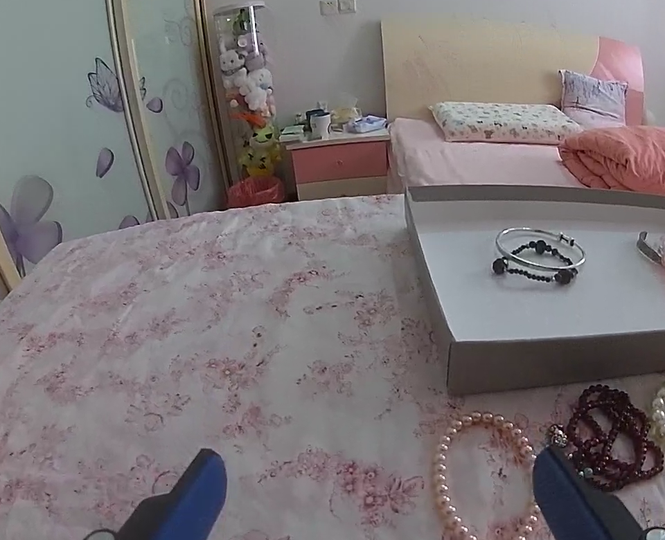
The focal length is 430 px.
From where the picture was taken, the grey tray at (632, 347) is about 17.4 cm away.
Depth-wise, of the spot at (494, 219) and the spot at (540, 438), the nearer is the spot at (540, 438).
Given the spot at (314, 111) and the spot at (650, 509), the farther one from the lens is the spot at (314, 111).
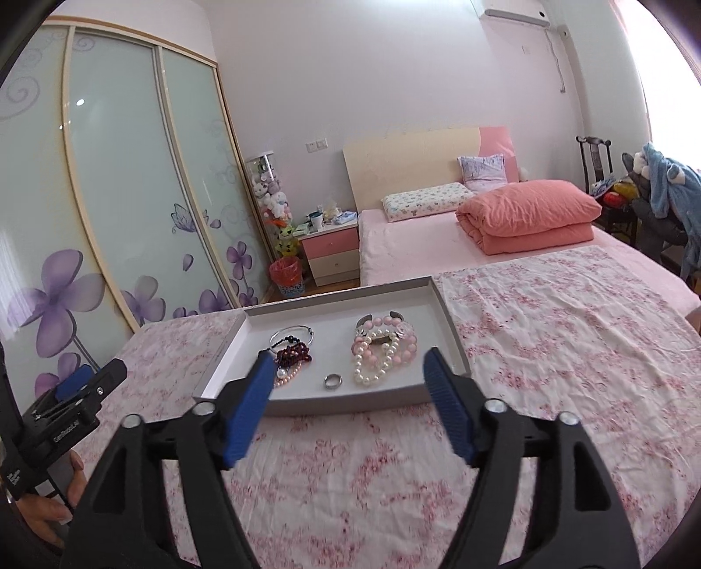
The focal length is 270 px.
From where the picture was taken, the spot at (285, 313) is about 44.8 cm away.
Depth-wise, of the floral cloth at (570, 333) and the spot at (211, 79), the nearer is the floral cloth at (570, 333).
Given the shallow grey tray at (451, 333) and the spot at (286, 81), the farther one from the lens is the spot at (286, 81).
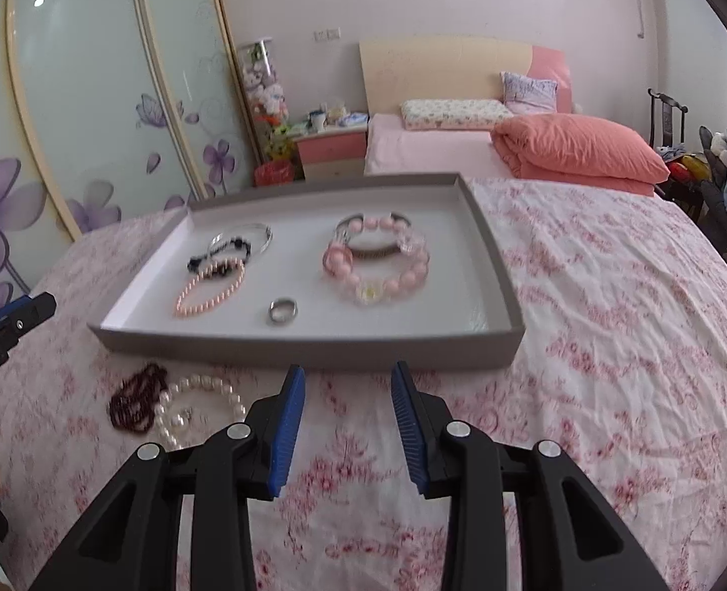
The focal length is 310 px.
From where the picture was taken, the pink floral cloth at (600, 319) is about 17.5 cm away.
Depth-wise, of the cuff at (377, 261) and the nightstand at (332, 149), the nearer is the cuff.
Given the grey tray at (309, 342) and the orange quilt at (580, 149), the farther one from the lens is the orange quilt.
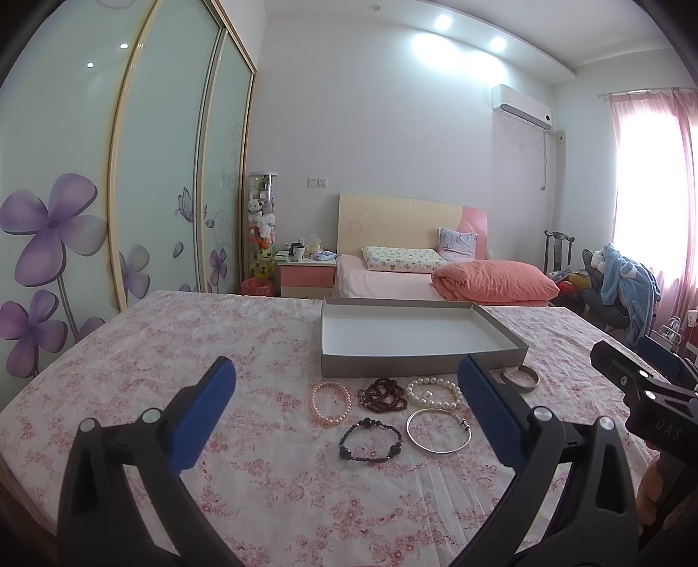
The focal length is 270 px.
From where the picture was taken, the shallow grey box at (419, 369) is about 33.7 cm away.
Depth-wise, of the sliding wardrobe at (131, 174) and the bed at (392, 284), the nearer is the sliding wardrobe.
Given the spot at (272, 382) and the spot at (452, 287), the farther one from the lens is the spot at (452, 287).
